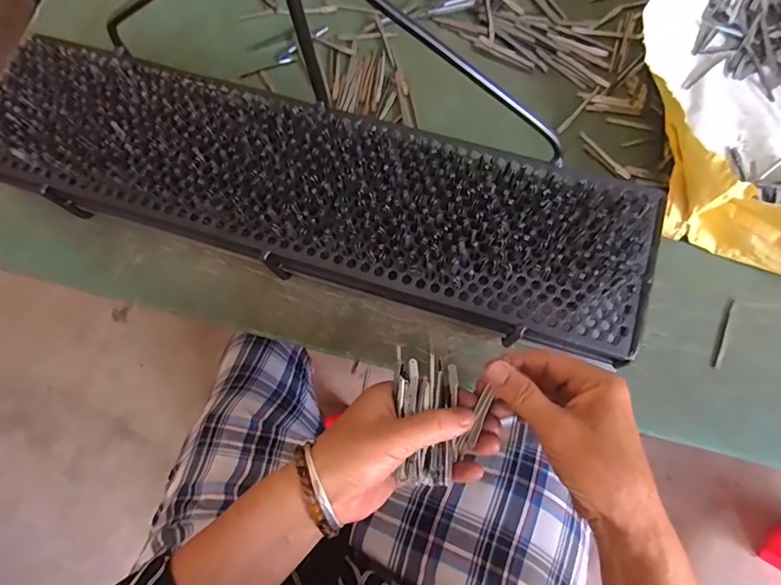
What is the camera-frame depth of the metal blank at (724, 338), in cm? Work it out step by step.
Edges: (732, 299), (715, 368)
Physical size across the view ≈ 6.4 cm
Size in pixels = √((732 - 715)² + (368 - 299)²) = 71 px
Focal length ≈ 450 px
Distance = focal length · physical size / size in pixels = 450 · 6.4 / 71 = 40.6 cm
